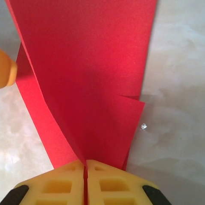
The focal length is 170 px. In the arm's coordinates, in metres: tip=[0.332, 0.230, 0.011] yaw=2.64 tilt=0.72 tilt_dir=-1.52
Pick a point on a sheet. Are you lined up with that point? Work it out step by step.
Sheet: pixel (89, 85)
Going straight down, the gripper lands at: (88, 167)
Error right in the picture ≈ 0.003 m
Error up in the picture ≈ 0.046 m
Picture right, in the arm's axes = (cos(yaw), sin(yaw)) = (cos(2.64), sin(2.64)) = (-0.877, 0.481)
Picture up, in the arm's axes = (-sin(yaw), cos(yaw)) = (-0.481, -0.877)
Move = error right × picture right + error up × picture up = 0.003 × (-0.877, 0.481) + 0.046 × (-0.481, -0.877) = (-0.025, -0.039) m
Goal = tip + move = (0.332, 0.230) + (-0.025, -0.039) = (0.307, 0.191) m
Distance to move = √((-0.025)² + (-0.039)²) = 0.046 m
Lined up (within 0.02 m)? 0.046 ≥ 0.02, so no
